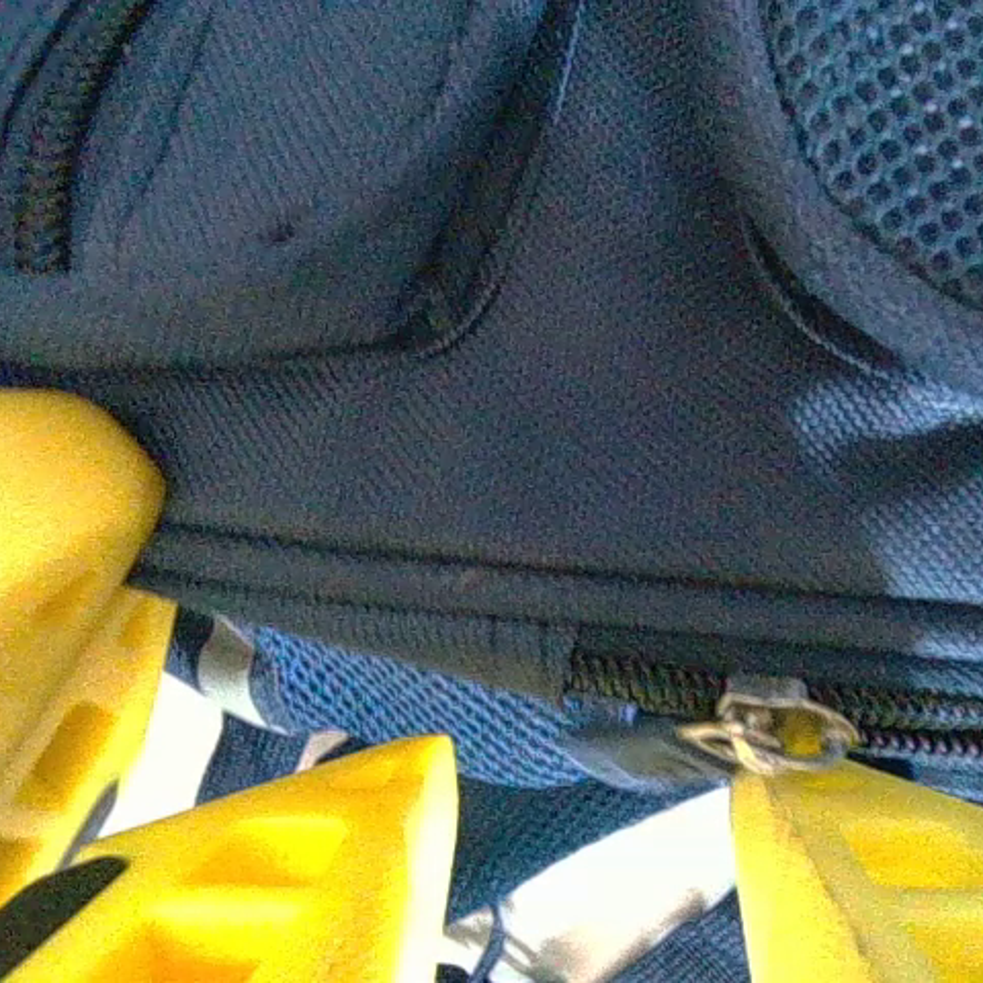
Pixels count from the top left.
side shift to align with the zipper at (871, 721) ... Right 2.7 centimetres
